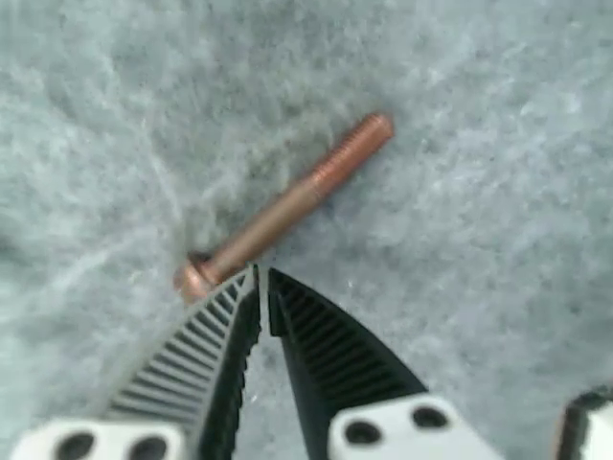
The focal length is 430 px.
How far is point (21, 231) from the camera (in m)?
0.125
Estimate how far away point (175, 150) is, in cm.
12.2
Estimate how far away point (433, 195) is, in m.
0.127
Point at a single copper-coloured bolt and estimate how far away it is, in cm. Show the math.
Pixel: (287, 209)
Edges: (179, 290), (392, 123)
Size in the image = √((392 − 179)² + (290 − 123)²) = 271 px
Physical size ≈ 7.9 cm
Distance from the camera = focal length × physical size ÷ size in the image = 430 × 7.9 ÷ 271 = 12.5 cm
